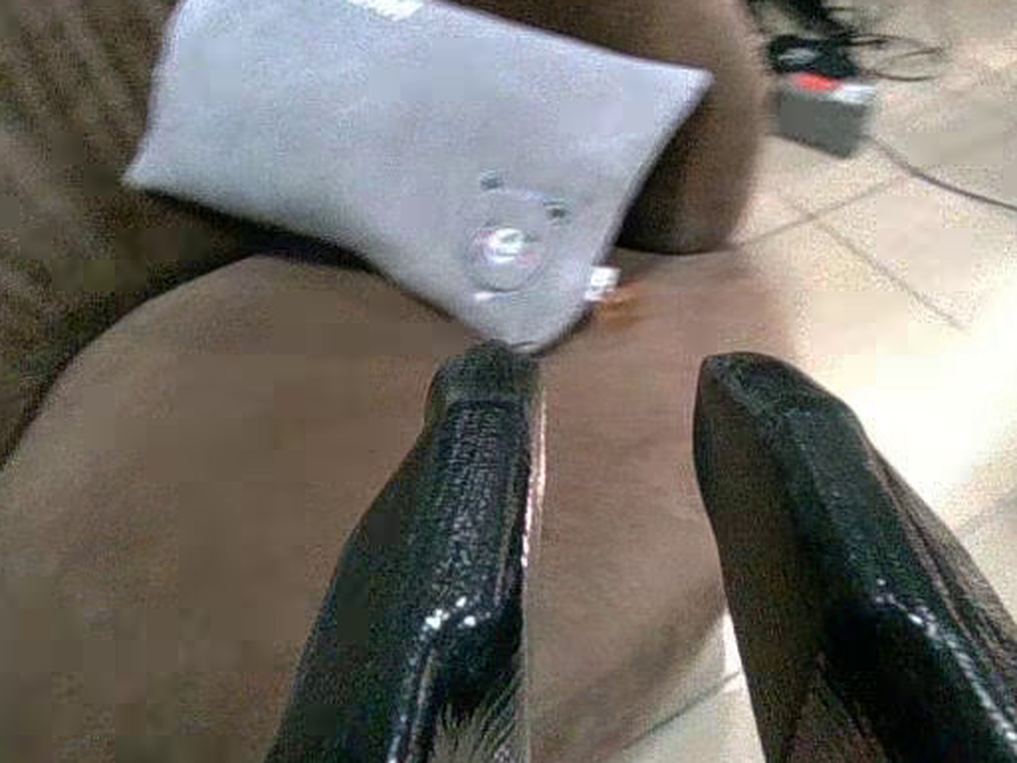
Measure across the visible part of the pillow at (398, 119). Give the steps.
Actual size ≈ 38.6 cm
Edge pixels: (171, 19), (620, 217)
Size in pixels = √((620 - 171)² + (217 - 19)²) = 491 px
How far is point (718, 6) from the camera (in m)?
0.637
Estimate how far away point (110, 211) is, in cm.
67.5
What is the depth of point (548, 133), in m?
0.554
